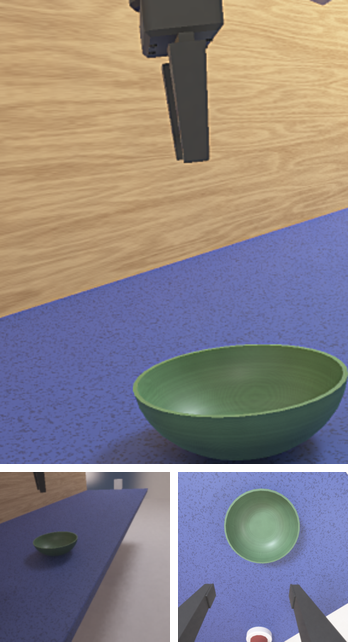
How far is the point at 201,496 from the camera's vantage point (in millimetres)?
264

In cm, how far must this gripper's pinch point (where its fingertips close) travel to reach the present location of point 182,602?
37.9

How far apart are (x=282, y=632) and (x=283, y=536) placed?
36.0cm

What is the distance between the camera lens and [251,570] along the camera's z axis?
1.130 ft

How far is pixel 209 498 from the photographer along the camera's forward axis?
0.265 meters

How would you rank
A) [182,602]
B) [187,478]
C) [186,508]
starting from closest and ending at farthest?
[187,478], [186,508], [182,602]

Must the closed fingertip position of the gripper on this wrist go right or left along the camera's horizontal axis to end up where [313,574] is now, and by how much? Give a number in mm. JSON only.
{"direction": "right", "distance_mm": 146}

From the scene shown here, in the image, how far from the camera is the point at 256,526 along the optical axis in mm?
287

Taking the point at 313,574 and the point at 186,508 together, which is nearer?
the point at 186,508

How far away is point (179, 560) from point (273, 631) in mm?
380

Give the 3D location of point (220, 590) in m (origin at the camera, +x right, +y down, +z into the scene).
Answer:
(-0.124, 0.096, 0.377)

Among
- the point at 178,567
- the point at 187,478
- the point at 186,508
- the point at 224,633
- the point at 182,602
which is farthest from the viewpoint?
the point at 224,633

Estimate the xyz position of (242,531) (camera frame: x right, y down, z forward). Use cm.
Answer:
(-4.6, -5.5, 28.7)

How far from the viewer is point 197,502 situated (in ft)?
0.883

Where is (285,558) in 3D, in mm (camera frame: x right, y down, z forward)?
(56, 3, 327)

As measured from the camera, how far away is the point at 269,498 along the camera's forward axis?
0.245m

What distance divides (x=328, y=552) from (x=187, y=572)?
0.369 metres

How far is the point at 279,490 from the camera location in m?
0.257

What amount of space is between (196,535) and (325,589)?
37.1 cm

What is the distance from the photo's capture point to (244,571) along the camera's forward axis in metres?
0.346

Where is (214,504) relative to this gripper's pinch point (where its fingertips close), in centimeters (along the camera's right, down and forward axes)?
(-9.1, -14.0, 14.5)

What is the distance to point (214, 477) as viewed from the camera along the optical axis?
0.248 m

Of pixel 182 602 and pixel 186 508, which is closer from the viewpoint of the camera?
pixel 186 508

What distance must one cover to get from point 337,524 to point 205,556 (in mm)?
320

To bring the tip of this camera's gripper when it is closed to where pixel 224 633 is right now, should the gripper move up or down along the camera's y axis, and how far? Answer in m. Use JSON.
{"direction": "down", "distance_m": 0.248}

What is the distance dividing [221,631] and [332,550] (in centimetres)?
45.1

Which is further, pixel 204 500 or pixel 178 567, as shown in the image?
pixel 178 567
